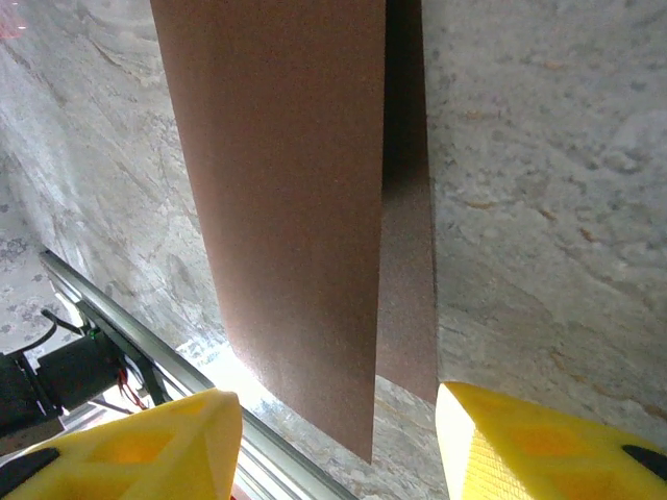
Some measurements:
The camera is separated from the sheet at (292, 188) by 0.110 m.
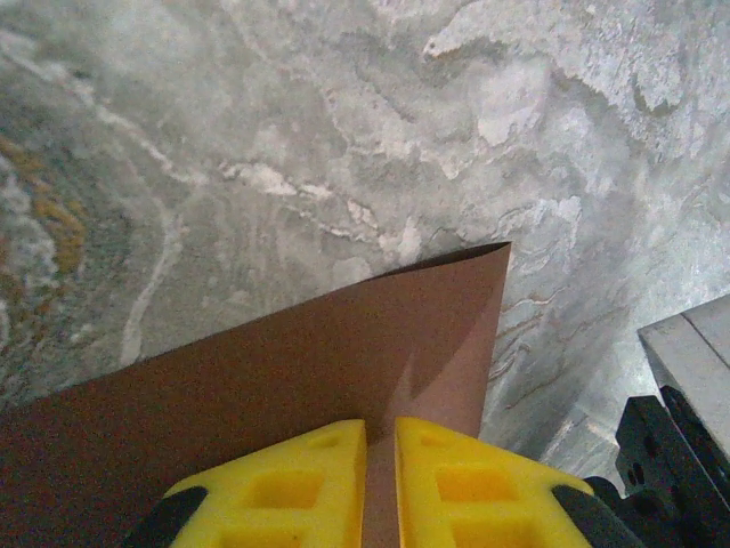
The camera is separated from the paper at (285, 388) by 0.074 m.
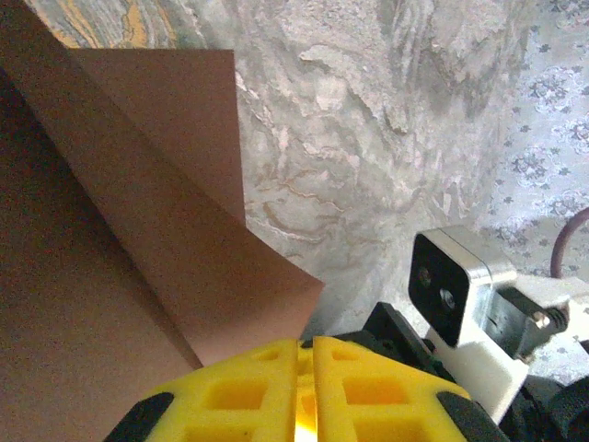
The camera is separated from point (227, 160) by 0.125 m.
